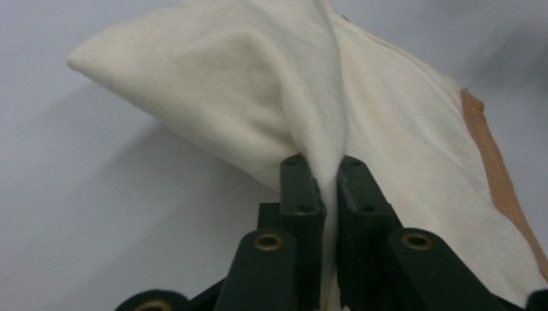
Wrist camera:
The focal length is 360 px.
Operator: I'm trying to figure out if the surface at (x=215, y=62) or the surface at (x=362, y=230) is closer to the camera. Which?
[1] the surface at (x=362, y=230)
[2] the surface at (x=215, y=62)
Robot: [1] the surface at (x=362, y=230)
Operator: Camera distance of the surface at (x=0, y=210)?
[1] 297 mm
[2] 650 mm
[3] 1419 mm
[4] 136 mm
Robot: [4] 136 mm
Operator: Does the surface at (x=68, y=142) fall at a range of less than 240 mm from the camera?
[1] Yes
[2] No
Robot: [1] Yes
